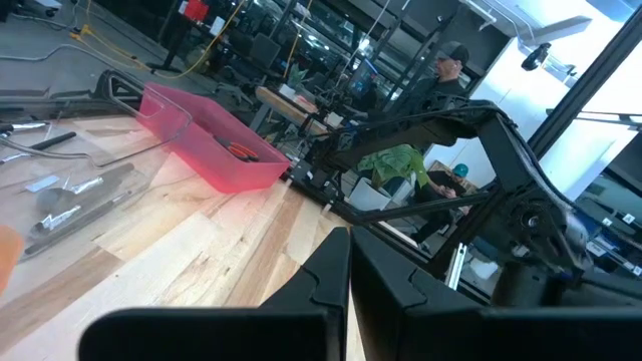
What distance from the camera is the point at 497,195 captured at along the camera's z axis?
731 mm

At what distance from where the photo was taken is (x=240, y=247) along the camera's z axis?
43.6 centimetres

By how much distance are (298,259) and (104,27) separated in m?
4.950

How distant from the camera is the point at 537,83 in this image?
142.42 inches

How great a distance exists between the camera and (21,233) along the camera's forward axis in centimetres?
27.1

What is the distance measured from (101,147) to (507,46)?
14.687 ft

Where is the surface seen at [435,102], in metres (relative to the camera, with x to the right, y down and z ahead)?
(0.176, -0.126, 0.507)

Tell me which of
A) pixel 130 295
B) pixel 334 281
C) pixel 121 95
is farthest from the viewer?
pixel 121 95

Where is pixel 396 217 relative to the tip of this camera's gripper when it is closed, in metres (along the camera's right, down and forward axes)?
(0.164, 0.062, 0.663)

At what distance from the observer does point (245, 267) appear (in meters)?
0.405

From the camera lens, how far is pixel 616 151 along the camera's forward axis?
3297 mm

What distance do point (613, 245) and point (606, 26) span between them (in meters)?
2.302

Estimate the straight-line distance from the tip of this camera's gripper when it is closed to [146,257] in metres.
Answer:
0.294

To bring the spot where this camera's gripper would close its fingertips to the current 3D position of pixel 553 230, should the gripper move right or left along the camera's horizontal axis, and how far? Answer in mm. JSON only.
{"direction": "right", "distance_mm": 226}

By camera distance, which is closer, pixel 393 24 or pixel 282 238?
pixel 282 238

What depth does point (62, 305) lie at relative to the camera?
9.48 inches

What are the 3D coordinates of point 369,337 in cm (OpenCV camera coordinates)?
(1.1, 3.8, 8.0)

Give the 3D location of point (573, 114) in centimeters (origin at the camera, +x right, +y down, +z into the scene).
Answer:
(52.2, -14.2, 67.2)

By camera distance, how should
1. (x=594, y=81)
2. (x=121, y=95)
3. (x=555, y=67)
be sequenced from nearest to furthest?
(x=121, y=95), (x=594, y=81), (x=555, y=67)

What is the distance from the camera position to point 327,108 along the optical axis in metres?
2.151

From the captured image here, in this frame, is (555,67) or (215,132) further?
(555,67)

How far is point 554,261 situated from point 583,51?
4.305m

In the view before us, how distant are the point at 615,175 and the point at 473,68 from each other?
1972mm

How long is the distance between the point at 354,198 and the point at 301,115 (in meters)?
1.146

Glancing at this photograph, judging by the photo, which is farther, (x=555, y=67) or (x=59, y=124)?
(x=555, y=67)

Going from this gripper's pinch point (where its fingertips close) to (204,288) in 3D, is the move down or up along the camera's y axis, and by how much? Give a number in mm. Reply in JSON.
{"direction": "down", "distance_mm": 91}

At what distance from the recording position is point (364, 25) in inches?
165.41
